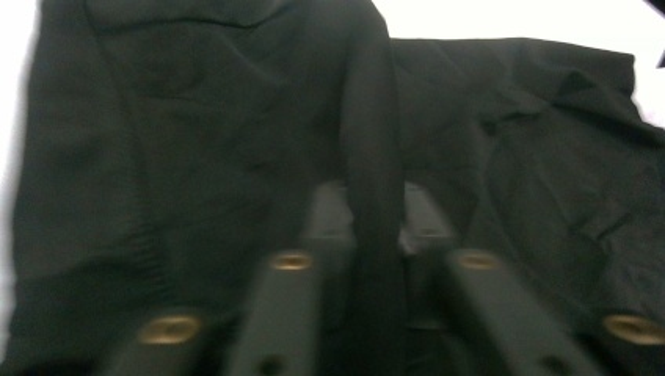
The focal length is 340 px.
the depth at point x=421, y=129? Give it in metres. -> 0.19 m
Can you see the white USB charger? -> no
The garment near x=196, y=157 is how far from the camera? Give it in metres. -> 0.15 m
